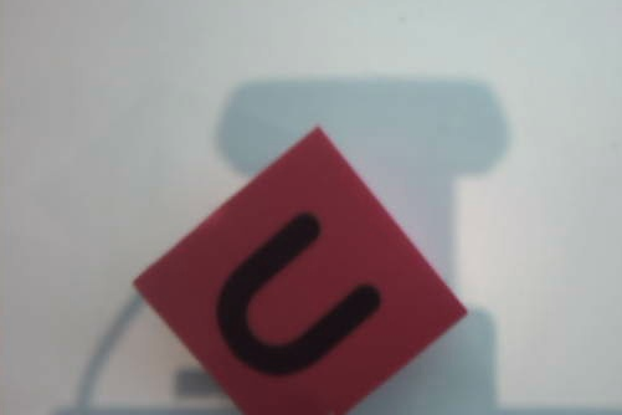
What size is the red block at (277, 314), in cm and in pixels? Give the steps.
Physical size ≈ 5.0 cm
Opposite edges: (208, 371), (392, 220)
Apparent size = √((392 - 208)² + (371 - 220)²) = 238 px
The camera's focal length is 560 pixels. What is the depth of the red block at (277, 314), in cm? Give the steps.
Distance = focal length × physical size / apparent size = 560 × 5.0 / 238 = 11.8 cm
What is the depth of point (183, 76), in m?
0.172
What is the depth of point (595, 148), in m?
0.172
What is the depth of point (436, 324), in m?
0.121
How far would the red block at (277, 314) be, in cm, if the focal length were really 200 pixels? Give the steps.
Distance = focal length × physical size / apparent size = 200 × 5.0 / 238 = 4.2 cm
